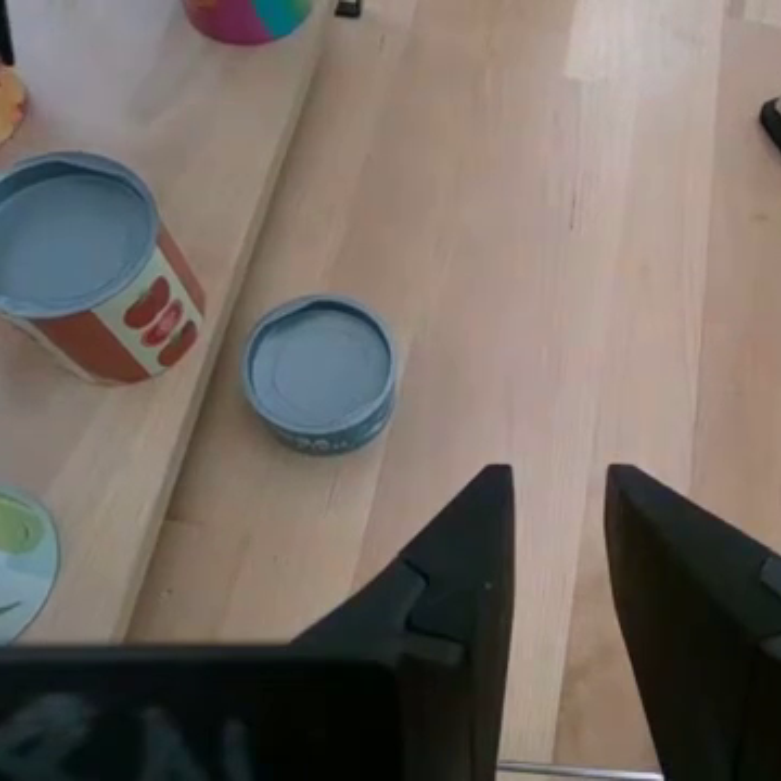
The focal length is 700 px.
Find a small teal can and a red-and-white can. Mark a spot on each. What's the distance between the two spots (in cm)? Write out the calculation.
Small teal can: at (319, 374), depth ≈ 30.0 cm
Red-and-white can: at (79, 259), depth ≈ 23.4 cm
Gap in the image plane ≈ 7.5 cm
Depth gap = 30.0 - 23.4 = 6.6 cm
Straight-line distance = √(gap in the image plane² + depth gap²) = √(7.5² + 6.6²) = 10.0 cm
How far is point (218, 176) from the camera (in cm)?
30.8
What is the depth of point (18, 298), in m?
0.225
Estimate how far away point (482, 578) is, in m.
0.069
